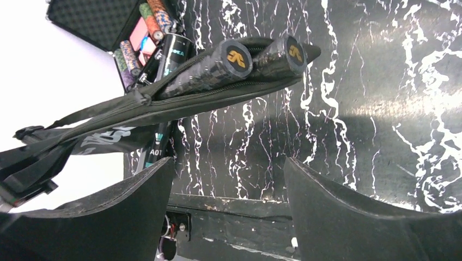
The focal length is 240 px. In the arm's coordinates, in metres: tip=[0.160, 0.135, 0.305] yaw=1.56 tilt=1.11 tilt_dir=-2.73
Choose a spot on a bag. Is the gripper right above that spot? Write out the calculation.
Bag: at (32, 162)
Going straight down, the gripper lands at: (347, 158)
Offset right in the picture ≈ -0.322 m
Offset up in the picture ≈ -0.006 m
Picture right, in the arm's axes = (cos(yaw), sin(yaw)) = (cos(1.56), sin(1.56)) = (0.011, 1.000)
Picture up, in the arm's axes = (-sin(yaw), cos(yaw)) = (-1.000, 0.011)
Move = offset right · picture right + offset up · picture up = -0.322 · (0.011, 1.000) + (-0.006) · (-1.000, 0.011) = (0.002, -0.322) m
Target = tip + move = (0.160, 0.135) + (0.002, -0.322) = (0.162, -0.187) m
Length of the move = √(0.002² + (-0.322)²) = 0.322 m
Lined up (within 0.02 m)? 0.322 ≥ 0.02, so no
